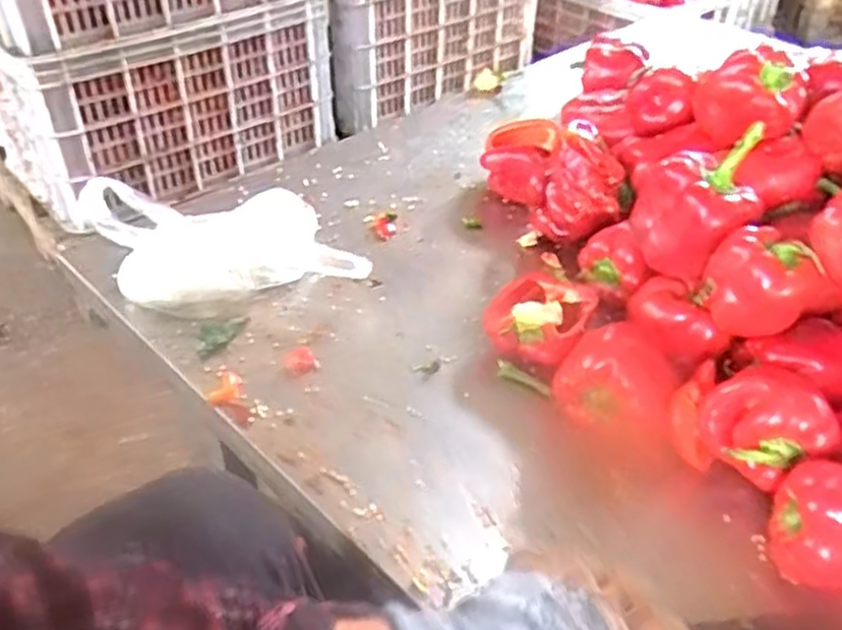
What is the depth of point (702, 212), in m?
0.624
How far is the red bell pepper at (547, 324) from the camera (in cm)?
70.4
